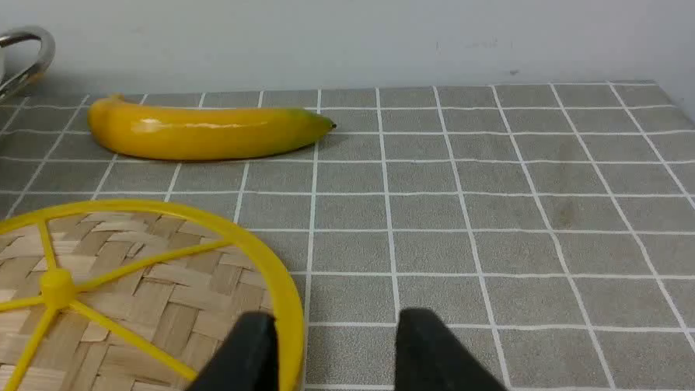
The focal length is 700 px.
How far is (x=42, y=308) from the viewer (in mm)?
323

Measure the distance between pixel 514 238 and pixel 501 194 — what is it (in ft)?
0.150

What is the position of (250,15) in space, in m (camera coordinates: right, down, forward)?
(-0.076, -0.142, 0.551)

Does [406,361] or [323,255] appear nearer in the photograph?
[406,361]

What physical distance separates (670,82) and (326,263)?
374mm

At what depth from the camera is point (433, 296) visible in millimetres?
381

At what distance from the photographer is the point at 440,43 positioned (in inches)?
22.68

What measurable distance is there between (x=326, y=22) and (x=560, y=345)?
31.8 centimetres

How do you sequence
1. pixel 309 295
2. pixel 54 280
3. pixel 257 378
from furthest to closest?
1. pixel 309 295
2. pixel 54 280
3. pixel 257 378

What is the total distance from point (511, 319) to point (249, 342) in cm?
28.4

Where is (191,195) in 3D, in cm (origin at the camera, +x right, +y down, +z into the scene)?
(-10.3, 0.0, 46.3)

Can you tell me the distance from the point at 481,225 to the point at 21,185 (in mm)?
308

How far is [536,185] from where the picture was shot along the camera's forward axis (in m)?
0.468

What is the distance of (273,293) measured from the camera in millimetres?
357

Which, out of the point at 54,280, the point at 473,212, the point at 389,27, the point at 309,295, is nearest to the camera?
the point at 54,280

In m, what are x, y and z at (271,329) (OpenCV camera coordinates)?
(-0.012, 0.021, 0.108)

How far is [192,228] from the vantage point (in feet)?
1.320

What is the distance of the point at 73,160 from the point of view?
0.501m

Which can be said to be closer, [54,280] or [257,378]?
[257,378]

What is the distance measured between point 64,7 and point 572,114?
401 millimetres

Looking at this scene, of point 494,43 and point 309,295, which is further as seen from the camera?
point 494,43

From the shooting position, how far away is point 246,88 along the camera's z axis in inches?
23.19

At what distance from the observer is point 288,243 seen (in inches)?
16.57
